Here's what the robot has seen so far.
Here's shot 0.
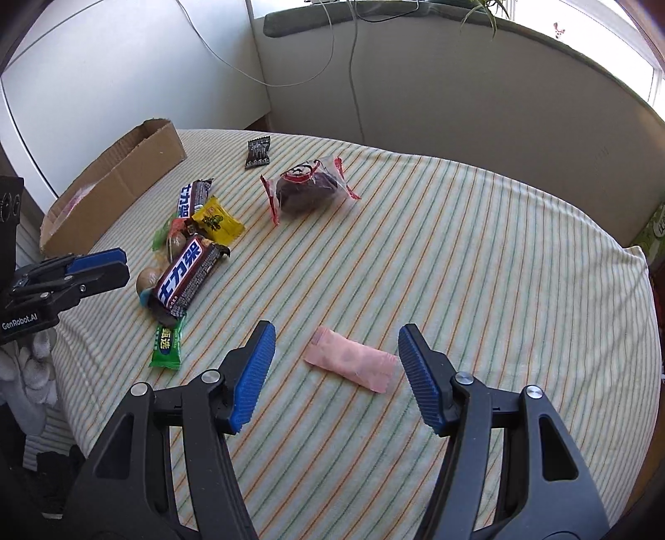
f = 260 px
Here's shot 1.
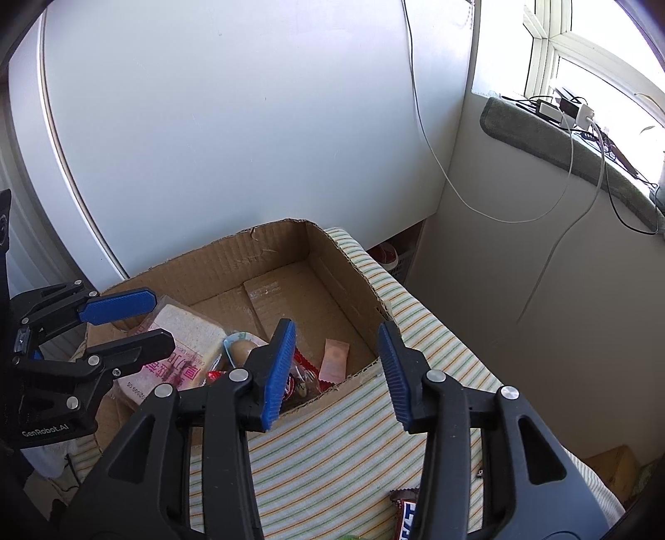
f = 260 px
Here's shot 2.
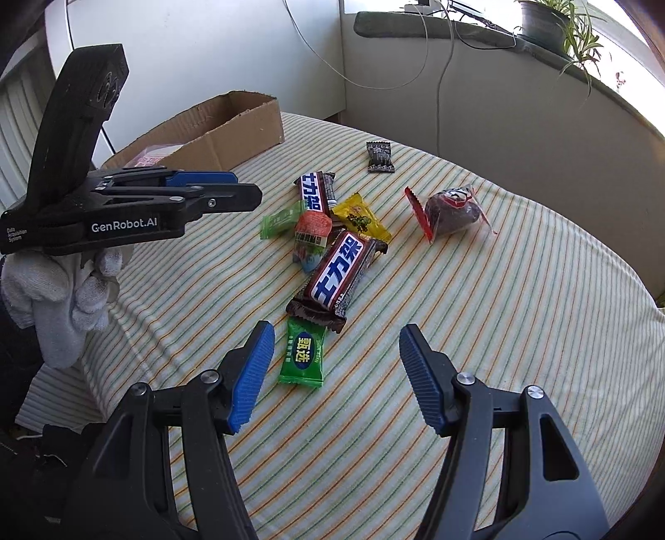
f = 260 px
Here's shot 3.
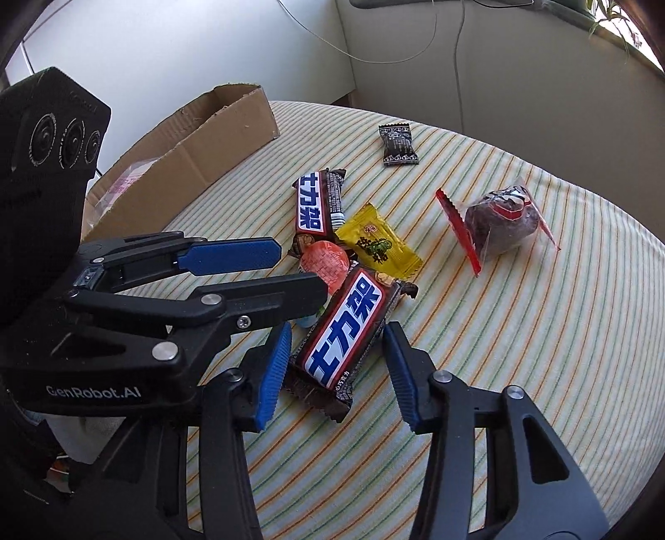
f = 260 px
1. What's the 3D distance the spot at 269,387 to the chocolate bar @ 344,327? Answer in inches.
about 1.8 inches
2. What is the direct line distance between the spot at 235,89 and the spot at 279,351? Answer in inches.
about 12.8 inches
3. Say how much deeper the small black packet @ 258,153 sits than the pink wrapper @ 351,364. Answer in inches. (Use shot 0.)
about 5.1 inches
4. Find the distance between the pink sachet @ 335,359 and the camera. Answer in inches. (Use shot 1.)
about 8.1 inches
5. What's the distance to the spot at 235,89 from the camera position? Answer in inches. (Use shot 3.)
about 10.2 inches
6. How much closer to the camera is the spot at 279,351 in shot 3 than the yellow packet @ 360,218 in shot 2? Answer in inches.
4.1 inches
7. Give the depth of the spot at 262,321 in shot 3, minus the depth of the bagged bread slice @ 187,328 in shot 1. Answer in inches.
-4.2 inches
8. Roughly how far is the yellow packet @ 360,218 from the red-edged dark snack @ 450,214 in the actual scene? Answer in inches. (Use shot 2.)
about 2.8 inches
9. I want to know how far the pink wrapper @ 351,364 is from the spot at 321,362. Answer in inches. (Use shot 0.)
about 0.7 inches
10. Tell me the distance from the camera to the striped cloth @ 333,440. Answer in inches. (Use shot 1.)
about 6.7 inches
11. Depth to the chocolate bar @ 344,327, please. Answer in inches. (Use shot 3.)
about 4.4 inches
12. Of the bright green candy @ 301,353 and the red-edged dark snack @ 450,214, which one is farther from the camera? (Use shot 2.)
the red-edged dark snack
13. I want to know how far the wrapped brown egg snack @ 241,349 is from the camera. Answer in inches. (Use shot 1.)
about 7.3 inches
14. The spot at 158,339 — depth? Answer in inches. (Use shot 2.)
about 6.0 inches
